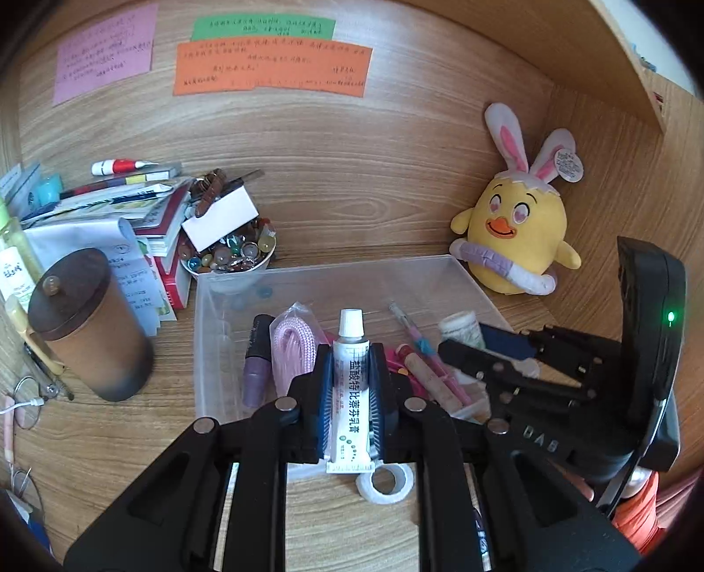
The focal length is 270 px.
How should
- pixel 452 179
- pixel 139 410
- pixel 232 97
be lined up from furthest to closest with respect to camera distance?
1. pixel 452 179
2. pixel 232 97
3. pixel 139 410

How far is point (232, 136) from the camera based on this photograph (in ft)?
0.798

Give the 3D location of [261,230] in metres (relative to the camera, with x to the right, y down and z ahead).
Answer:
(-0.099, -0.059, 0.283)

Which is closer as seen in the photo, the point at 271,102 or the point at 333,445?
the point at 333,445

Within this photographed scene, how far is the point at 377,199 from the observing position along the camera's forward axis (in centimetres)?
35.9

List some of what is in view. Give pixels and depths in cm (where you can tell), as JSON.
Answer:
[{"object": "clear plastic bin", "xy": [445, 273]}, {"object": "small white ointment tube", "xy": [350, 383], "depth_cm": 11.0}, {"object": "lidded brown cup", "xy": [88, 326]}, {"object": "table", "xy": [110, 440]}, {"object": "yellow plush chick", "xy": [515, 229], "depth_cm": 30.1}]

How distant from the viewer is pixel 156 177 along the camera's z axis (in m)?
0.192

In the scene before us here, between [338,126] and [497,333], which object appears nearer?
[497,333]

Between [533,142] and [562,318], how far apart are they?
301 mm

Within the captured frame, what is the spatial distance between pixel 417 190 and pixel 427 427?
357 millimetres

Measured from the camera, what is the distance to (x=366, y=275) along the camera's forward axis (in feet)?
0.857

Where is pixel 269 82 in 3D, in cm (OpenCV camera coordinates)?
(-8.5, -21.0, 21.4)

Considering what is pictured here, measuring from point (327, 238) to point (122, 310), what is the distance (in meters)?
0.276

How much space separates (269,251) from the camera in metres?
0.272

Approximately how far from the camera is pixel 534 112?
301mm

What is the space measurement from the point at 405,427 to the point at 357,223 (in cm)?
32.9

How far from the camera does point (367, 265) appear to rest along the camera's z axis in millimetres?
251

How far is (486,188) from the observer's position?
0.360m
